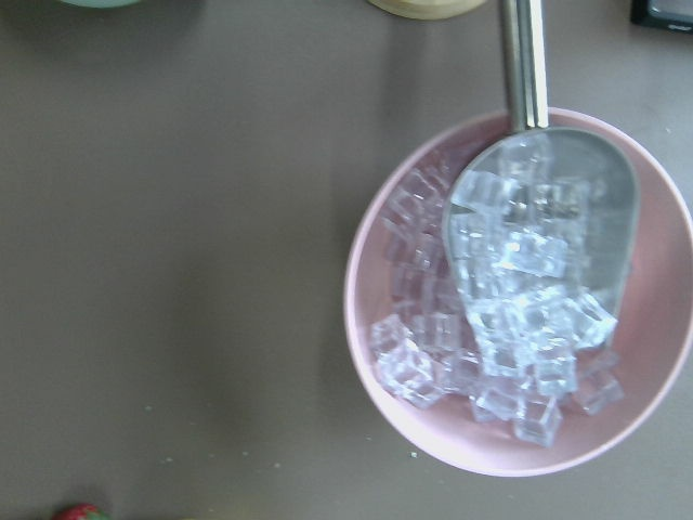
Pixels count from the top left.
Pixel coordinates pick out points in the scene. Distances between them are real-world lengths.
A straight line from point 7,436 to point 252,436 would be 16.0 cm long.
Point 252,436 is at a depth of 34.9 cm.
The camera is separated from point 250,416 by 34.8 cm.
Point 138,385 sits 33.6 cm from the camera.
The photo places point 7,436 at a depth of 32.8 cm.
